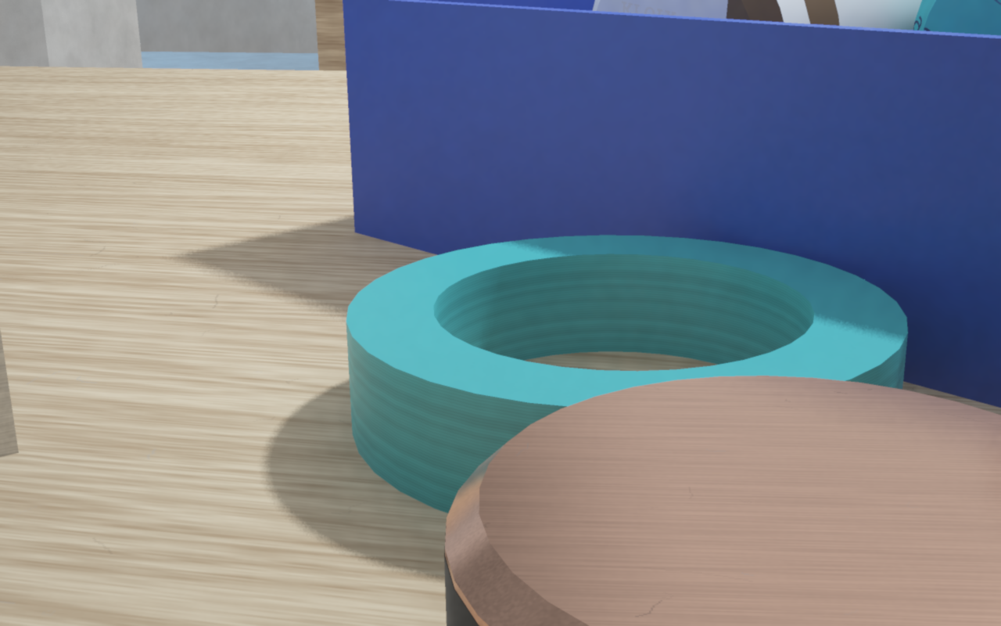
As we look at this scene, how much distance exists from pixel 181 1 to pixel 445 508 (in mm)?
3571

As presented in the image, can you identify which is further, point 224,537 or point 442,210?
point 442,210

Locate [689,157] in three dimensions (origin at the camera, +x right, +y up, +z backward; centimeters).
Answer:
(4.6, 3.8, -30.0)

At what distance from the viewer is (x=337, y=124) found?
24.08 inches

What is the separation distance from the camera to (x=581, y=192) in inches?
12.91

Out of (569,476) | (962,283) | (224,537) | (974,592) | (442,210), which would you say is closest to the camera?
(974,592)

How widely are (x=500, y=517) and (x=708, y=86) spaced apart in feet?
0.581

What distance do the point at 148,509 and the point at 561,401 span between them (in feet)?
0.253

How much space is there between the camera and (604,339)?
0.292m

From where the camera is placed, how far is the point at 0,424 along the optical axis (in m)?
0.239

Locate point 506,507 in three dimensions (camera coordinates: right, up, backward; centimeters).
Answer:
(0.1, -2.2, -14.1)

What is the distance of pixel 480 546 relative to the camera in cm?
13.5

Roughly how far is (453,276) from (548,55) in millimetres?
85

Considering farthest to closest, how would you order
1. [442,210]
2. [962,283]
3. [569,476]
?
1. [442,210]
2. [962,283]
3. [569,476]

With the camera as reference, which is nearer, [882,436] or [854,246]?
[882,436]

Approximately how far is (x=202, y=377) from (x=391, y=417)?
0.251 feet

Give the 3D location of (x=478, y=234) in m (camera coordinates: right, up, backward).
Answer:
(-0.006, 0.023, -0.361)

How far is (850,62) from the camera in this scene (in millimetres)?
263

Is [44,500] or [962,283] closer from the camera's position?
[44,500]

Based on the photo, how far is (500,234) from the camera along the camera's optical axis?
354mm

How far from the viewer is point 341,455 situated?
239mm

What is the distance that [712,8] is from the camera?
1.106 feet

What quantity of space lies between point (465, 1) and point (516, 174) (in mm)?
94
